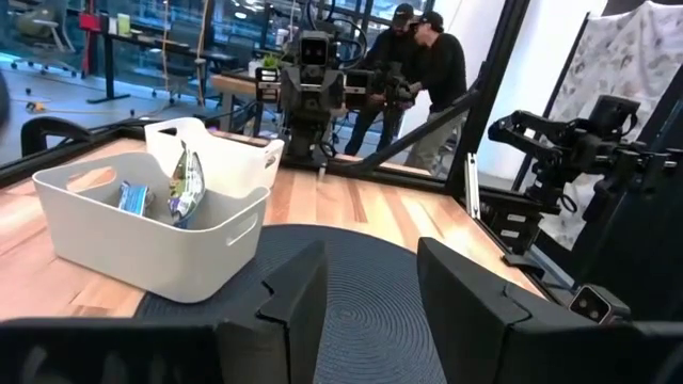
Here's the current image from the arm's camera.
camera range to point (368, 258)	45.8 centimeters
point (391, 189) distance from lens	76.2 centimeters
shallower of point (68, 18) and point (26, 123)	point (26, 123)
